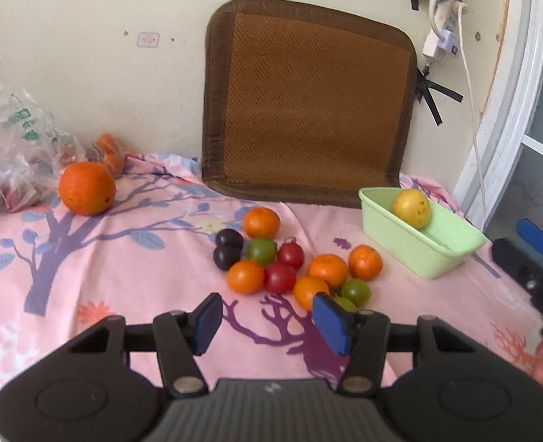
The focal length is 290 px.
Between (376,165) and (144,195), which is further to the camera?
(376,165)

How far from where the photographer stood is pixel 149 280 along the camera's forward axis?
233 mm

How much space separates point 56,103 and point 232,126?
1.043ft

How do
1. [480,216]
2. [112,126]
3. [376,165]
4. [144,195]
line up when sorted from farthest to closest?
[480,216] → [376,165] → [112,126] → [144,195]

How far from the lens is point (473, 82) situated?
50.5cm

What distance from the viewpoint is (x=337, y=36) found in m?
0.39

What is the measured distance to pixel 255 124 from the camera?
45.6cm

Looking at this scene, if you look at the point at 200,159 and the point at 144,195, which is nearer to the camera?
the point at 144,195

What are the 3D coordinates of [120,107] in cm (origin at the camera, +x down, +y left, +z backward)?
(-18.8, 24.6, -39.7)

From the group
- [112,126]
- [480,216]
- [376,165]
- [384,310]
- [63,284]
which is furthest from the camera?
[480,216]

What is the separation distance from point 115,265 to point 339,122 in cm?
41.9

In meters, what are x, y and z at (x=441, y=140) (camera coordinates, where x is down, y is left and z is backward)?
(-0.195, -0.403, -0.577)

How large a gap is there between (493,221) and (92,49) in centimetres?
92.0

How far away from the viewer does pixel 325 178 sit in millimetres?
519

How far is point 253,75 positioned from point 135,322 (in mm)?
388

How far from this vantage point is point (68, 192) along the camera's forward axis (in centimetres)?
26.4

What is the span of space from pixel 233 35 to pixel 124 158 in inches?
10.31

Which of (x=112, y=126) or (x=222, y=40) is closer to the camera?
(x=222, y=40)

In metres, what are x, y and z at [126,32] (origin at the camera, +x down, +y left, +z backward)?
(-0.295, 0.223, -0.331)

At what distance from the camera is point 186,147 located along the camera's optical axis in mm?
465

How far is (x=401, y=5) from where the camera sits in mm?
388

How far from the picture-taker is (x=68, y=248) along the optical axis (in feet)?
0.77

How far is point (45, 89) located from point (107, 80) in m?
0.12
